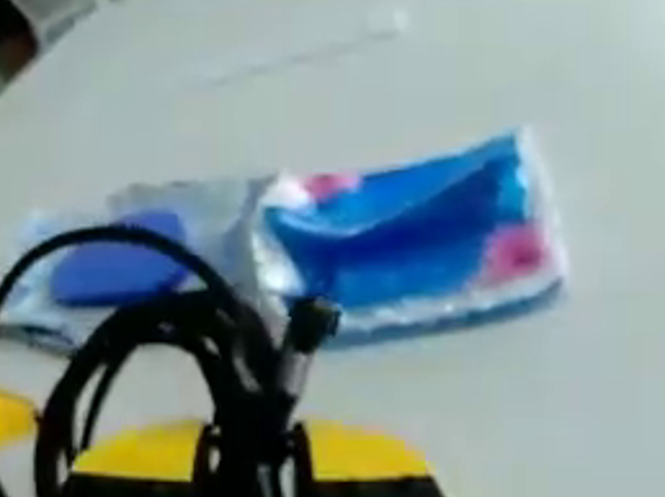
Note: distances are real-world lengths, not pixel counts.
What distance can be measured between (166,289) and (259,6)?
0.467 metres

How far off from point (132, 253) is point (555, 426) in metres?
0.257

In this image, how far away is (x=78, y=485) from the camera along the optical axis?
75 mm

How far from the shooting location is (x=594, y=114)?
28.8 cm

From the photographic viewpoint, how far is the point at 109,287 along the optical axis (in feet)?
1.012

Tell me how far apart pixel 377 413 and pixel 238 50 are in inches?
17.64

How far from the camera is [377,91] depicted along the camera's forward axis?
385 millimetres

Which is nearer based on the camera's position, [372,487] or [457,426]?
[372,487]

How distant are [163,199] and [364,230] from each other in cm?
16.5

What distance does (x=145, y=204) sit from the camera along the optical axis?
35.6cm

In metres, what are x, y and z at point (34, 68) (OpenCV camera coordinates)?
(-0.575, -0.346, 0.906)

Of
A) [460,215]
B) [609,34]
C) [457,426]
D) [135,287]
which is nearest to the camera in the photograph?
[457,426]

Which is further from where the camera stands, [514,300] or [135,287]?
[135,287]

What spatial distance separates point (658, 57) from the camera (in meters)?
0.299

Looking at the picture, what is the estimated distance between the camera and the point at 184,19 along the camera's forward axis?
0.716m

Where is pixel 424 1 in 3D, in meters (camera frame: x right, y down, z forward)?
(0.093, -0.229, 0.474)

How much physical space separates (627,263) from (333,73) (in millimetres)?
292

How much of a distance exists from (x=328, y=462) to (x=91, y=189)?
0.410 meters

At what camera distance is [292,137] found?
381 mm

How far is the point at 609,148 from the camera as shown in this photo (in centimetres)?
26.6

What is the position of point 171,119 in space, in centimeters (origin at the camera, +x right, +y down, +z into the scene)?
(-14.7, -11.8, 47.7)

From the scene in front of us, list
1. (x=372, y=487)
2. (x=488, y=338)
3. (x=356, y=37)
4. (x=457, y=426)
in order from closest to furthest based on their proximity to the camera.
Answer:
(x=372, y=487), (x=457, y=426), (x=488, y=338), (x=356, y=37)

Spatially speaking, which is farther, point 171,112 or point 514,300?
point 171,112
